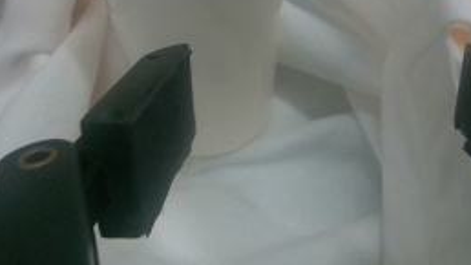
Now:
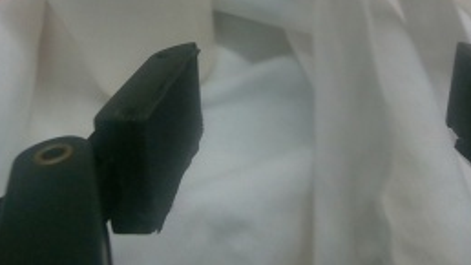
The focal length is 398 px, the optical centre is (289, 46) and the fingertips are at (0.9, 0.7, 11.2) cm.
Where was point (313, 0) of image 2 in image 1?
[382, 61]
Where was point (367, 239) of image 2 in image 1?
out of view
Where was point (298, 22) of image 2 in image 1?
[360, 82]
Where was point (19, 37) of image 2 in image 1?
[85, 72]
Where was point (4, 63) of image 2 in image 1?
[69, 98]
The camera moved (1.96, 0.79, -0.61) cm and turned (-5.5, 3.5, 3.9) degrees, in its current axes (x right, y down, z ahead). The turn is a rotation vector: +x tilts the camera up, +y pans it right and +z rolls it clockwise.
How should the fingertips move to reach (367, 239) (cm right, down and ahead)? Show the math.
In image 1: out of view, so can't triangulate
Estimated depth: about 13.6 cm
Right of the camera = (x - centre x) * depth / focal length = (367 - 289) * 13.6 / 398 = 2.7 cm
Down from the camera = (y - centre y) * depth / focal length = (239 - 46) * 13.6 / 398 = 6.6 cm
Offset = (right, down, depth) - fingertips = (2.7, 6.6, 13.6) - (0.9, 0.7, 11.2) = (1.8, 5.9, 2.4) cm
If I closed now, would that point be between the fingertips? no
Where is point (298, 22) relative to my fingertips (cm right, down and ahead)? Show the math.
In image 1: (360, 82)
Lens distortion: small
Without the rotation = (360, 82) rotated by (5.5, -3.5, -3.9) degrees = (336, 40)
Parallax in x = 336 - 298 = 38 px
Pixels from centre = 336 - 289 = 47 px
Depth = (focal length * move right - pixels from centre * move ahead) / parallax = (398 * 1.96 - 47 * (-0.61)) / 38 = (780.08 - (-28.67)) / 38 = 808.75 / 38 = 21.3 cm
Right of the camera = (x - centre x) * depth / focal length = (298 - 289) * 21.3 / 398 = 0.5 cm
Down from the camera = (y - centre y) * depth / focal length = (22 - 46) * 21.3 / 398 = -1.3 cm
Offset = (right, down, depth) - fingertips = (0.5, -1.3, 21.3) - (0.9, 0.7, 11.2) = (-0.4, -2.0, 10.1) cm
If I closed now, would that point be between the fingertips? no
